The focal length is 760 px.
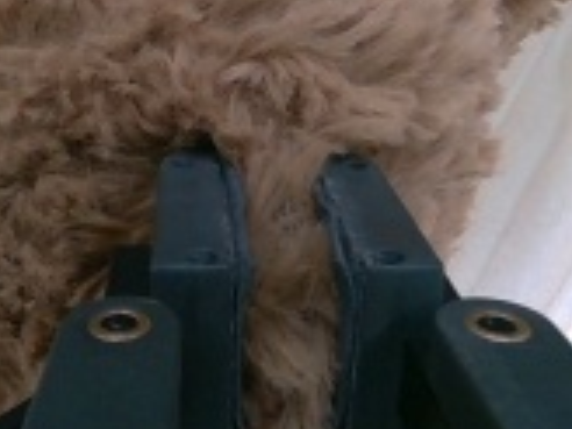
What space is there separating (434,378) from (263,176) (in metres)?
0.04

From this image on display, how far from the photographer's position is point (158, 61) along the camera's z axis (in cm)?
10.2

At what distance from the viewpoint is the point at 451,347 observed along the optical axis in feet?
0.23

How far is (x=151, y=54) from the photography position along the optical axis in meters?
0.10

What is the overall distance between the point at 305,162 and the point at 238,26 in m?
0.02

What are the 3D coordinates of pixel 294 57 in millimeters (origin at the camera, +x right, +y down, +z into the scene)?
(1, -22, 105)

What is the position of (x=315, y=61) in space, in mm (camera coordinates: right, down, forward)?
(4, -21, 106)

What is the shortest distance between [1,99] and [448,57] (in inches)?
2.58

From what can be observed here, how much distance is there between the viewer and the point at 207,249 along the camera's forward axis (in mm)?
80

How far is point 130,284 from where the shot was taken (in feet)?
0.29

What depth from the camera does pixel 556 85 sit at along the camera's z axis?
0.26m

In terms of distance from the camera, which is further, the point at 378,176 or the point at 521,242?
the point at 521,242

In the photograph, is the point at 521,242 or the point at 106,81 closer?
the point at 106,81

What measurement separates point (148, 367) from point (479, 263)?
16.7cm

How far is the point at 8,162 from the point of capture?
4.08 inches

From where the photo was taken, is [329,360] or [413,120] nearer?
[329,360]

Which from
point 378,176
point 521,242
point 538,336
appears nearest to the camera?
point 538,336

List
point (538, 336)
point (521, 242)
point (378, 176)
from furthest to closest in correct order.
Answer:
point (521, 242) > point (378, 176) > point (538, 336)

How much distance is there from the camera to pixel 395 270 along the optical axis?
8.0 centimetres

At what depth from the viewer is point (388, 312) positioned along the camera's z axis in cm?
8.1

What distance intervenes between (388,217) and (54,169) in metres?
0.05

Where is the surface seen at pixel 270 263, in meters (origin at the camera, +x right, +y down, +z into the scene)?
(-0.002, 0.006, 0.093)
